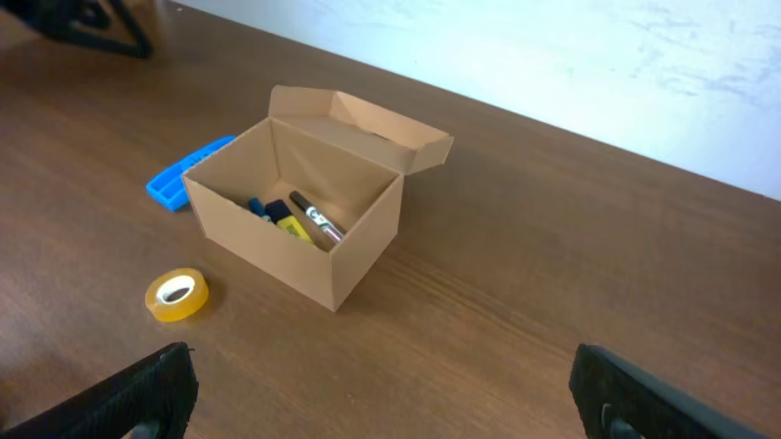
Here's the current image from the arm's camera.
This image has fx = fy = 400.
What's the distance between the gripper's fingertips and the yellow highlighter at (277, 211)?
Around 42.6cm, I'd say.

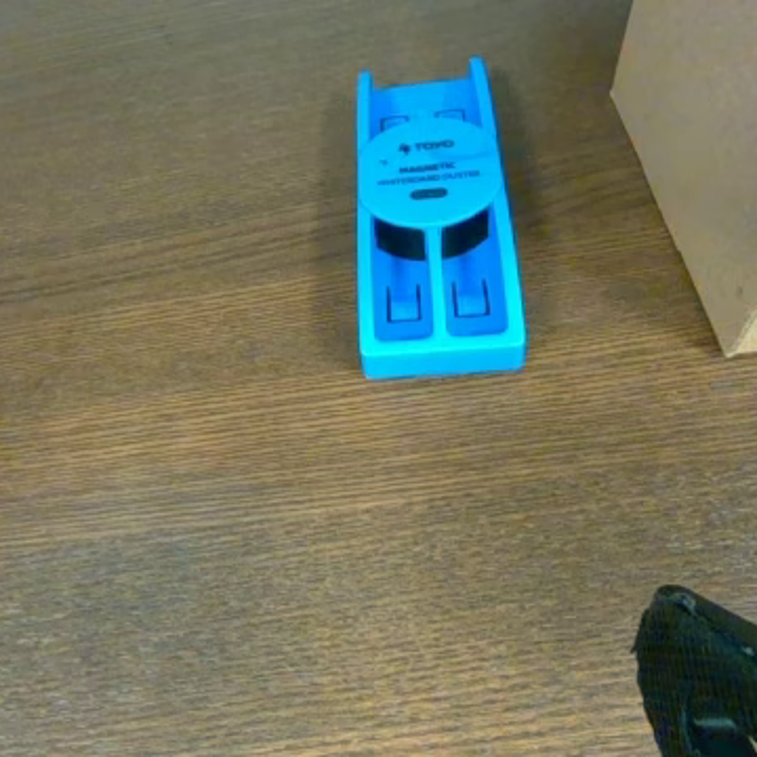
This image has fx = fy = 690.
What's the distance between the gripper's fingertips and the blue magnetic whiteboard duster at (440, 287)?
Around 14.9cm, I'd say.

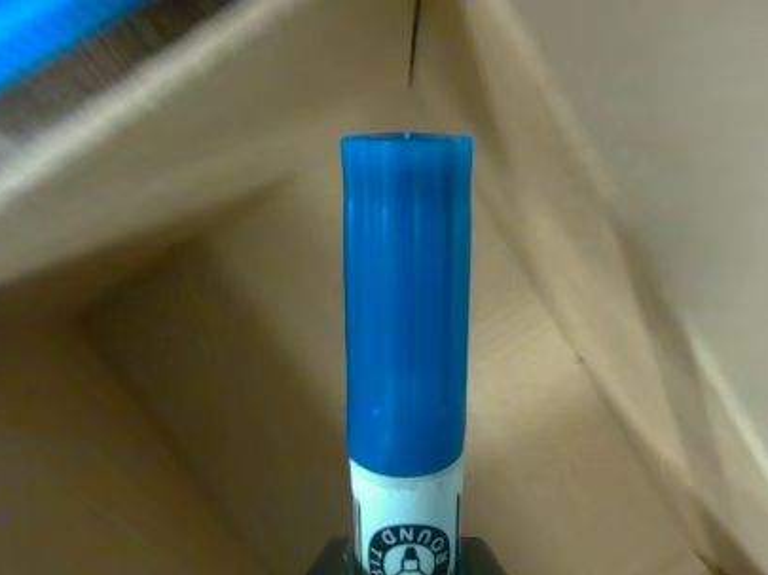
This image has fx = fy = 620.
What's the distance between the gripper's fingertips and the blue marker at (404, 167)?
Around 6.0cm, I'd say.

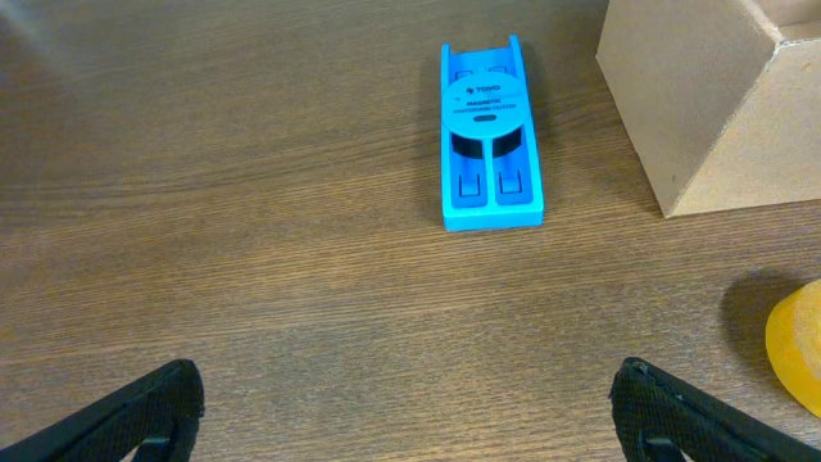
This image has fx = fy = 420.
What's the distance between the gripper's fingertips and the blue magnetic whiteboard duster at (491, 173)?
Around 15.1cm, I'd say.

